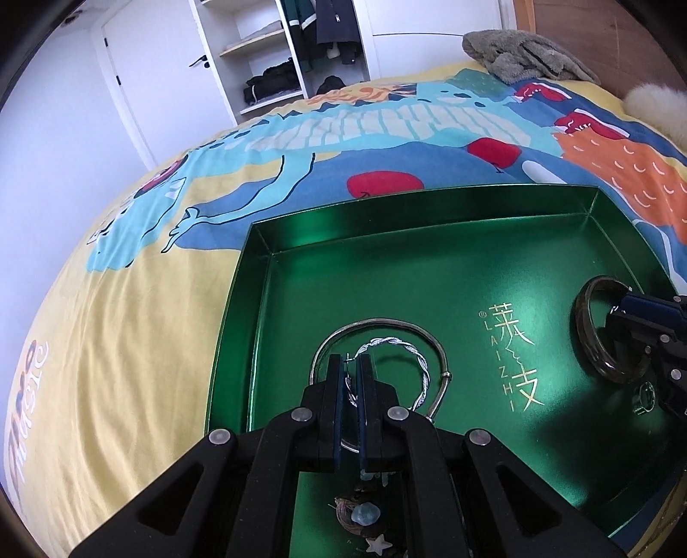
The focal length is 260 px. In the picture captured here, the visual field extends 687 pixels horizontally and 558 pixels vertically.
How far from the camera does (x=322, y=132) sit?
34.9 cm

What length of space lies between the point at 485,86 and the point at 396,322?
0.669 meters

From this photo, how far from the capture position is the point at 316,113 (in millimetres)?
461

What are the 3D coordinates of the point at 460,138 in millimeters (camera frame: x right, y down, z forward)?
(126, -175, 244)

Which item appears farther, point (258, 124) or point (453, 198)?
point (258, 124)

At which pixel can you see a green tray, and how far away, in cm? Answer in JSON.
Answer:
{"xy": [301, 274], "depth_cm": 17.6}

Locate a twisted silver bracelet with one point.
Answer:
(421, 363)

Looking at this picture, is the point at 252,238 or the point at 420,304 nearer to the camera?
the point at 420,304

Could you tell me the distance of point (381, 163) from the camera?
245 millimetres

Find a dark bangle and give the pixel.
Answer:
(586, 340)

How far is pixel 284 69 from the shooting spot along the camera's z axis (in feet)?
3.172

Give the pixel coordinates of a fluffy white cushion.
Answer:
(658,107)

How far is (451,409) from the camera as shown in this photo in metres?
0.109

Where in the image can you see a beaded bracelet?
[364,515]

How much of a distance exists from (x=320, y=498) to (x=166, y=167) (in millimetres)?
886

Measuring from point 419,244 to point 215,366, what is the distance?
14.4cm

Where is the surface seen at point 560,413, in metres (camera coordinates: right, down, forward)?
(0.106, 0.061, 0.091)

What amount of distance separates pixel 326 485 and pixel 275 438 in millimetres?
59

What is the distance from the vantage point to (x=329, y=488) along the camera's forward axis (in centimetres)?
9.6

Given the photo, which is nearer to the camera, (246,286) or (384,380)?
(384,380)

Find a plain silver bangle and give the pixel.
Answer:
(386,322)

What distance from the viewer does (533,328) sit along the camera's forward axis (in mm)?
122

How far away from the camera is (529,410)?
9.8 centimetres
